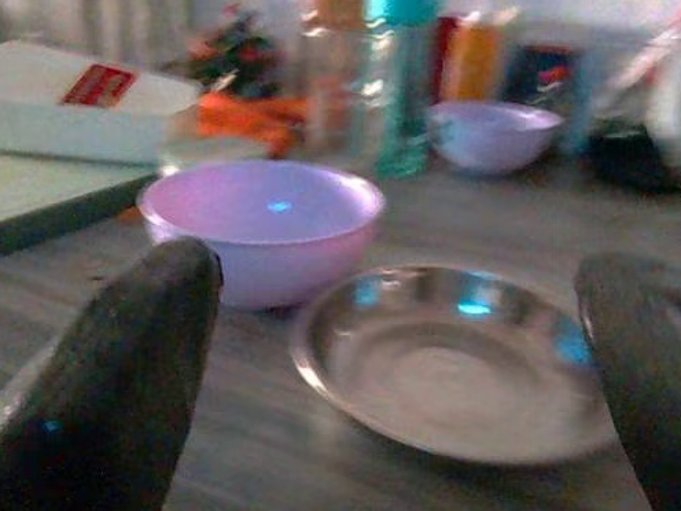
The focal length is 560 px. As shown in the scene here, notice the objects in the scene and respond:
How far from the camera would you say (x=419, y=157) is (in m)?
0.573

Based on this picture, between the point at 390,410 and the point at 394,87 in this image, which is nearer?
the point at 390,410

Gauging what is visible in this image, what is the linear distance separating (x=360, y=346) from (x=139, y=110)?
13.47 inches

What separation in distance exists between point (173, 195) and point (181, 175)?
0.70 inches

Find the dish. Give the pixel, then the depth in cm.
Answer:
[455,368], 26.8 cm

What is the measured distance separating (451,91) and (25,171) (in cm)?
46.5

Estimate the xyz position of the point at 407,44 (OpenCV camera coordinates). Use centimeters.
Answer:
(6.1, -19.7, 51.4)

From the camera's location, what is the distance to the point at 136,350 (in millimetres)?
65

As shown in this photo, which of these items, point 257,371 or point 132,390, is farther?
point 257,371

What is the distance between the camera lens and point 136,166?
0.483 metres

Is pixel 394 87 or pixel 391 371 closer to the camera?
pixel 391 371

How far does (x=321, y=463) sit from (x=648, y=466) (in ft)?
0.533

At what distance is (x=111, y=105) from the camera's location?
1.639 feet

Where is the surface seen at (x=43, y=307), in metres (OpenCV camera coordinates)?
(-0.168, 0.029, 0.315)

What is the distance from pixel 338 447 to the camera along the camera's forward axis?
0.749 feet

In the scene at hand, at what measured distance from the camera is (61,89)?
50.2cm

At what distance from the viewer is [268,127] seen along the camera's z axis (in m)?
0.630

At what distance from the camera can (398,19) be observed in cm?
50.6
